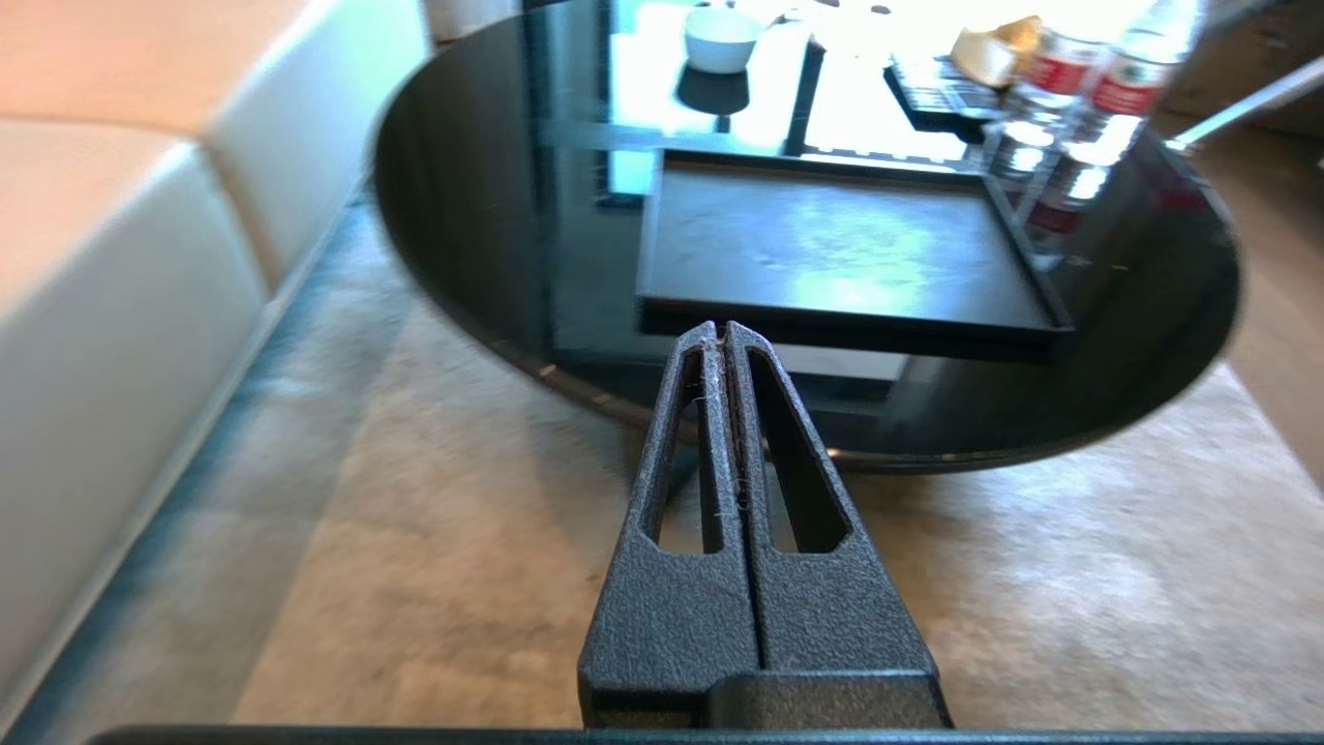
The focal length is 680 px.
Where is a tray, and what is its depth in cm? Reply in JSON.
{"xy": [856, 257], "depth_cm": 61.4}
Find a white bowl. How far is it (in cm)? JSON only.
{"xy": [724, 50], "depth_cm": 86.1}
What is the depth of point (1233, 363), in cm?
121.8
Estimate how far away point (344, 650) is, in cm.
78.1
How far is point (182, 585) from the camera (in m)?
0.82
